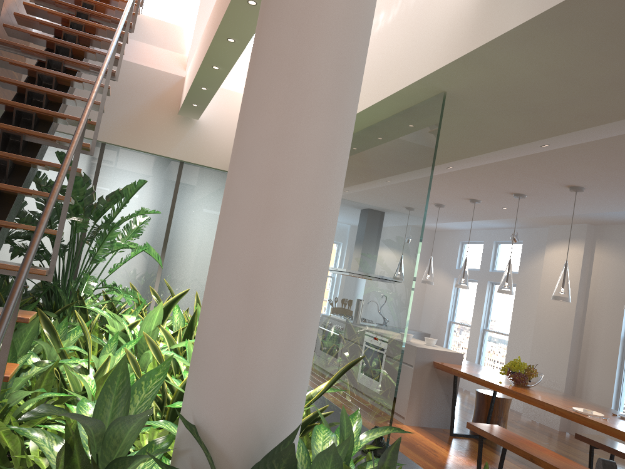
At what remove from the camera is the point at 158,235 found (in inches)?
217

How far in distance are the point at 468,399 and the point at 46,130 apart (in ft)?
23.2

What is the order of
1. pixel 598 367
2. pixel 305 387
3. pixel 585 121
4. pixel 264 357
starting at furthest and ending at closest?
pixel 598 367 > pixel 585 121 > pixel 305 387 > pixel 264 357

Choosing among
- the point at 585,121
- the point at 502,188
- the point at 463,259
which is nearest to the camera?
the point at 585,121

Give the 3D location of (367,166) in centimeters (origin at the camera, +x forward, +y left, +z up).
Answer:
(311, -31, 38)

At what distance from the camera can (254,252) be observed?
4.57 ft

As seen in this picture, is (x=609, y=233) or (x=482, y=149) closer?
(x=482, y=149)

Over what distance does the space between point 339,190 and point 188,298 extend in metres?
4.36

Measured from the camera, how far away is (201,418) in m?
1.38

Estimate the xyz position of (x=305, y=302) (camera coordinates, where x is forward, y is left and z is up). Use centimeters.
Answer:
(143, 2, -17)

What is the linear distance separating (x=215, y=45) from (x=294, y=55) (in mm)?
2340

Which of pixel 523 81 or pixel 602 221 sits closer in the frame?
pixel 523 81

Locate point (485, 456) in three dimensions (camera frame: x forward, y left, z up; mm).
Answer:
(5199, -1615, -2081)

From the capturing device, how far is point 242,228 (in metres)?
1.41

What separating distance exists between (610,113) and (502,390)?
3.25 metres

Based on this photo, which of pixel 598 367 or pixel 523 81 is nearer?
pixel 523 81

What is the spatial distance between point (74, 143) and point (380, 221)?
146 cm

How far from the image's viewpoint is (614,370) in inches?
262

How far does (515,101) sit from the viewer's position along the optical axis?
2443 millimetres

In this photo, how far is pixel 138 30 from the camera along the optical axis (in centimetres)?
558

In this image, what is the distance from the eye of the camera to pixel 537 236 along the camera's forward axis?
8310 millimetres

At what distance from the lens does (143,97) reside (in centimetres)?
540

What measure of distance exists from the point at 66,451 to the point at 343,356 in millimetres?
1685
